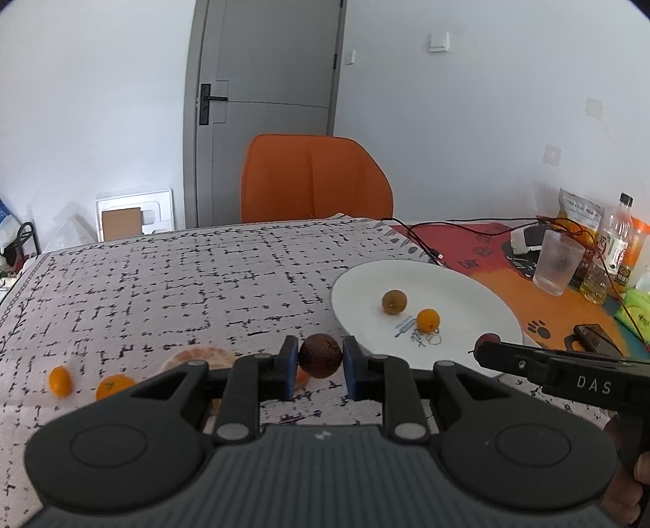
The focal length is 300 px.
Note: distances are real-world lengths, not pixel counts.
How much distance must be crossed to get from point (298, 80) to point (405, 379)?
5.991ft

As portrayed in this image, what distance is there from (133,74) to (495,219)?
1.789m

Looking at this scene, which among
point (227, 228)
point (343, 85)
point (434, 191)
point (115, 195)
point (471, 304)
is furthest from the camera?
point (343, 85)

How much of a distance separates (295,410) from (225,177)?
1.620m

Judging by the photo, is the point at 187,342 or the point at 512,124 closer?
the point at 187,342

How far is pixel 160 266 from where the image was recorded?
0.377 meters

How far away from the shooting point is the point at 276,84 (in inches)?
57.57

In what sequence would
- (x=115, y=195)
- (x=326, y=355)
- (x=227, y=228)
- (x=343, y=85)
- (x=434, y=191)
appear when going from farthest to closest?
(x=343, y=85)
(x=115, y=195)
(x=434, y=191)
(x=227, y=228)
(x=326, y=355)

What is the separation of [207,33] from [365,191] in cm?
129.3

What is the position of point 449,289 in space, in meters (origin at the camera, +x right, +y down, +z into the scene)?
(0.158, 0.022, 0.355)

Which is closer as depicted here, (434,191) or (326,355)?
(326,355)

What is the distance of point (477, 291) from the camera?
336 mm

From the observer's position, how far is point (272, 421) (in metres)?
0.203

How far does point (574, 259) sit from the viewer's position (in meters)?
0.389

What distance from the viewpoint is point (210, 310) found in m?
0.304

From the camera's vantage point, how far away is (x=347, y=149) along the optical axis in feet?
2.890

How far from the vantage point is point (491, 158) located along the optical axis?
822 millimetres

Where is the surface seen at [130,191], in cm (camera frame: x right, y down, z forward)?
(-107.2, -44.7, 139.2)

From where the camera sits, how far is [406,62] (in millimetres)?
1064

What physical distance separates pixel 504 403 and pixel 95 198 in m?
1.867

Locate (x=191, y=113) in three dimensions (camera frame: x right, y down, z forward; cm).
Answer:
(-69.8, -84.5, 134.2)

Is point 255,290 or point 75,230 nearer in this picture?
point 255,290

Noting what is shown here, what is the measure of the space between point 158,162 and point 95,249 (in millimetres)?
1252
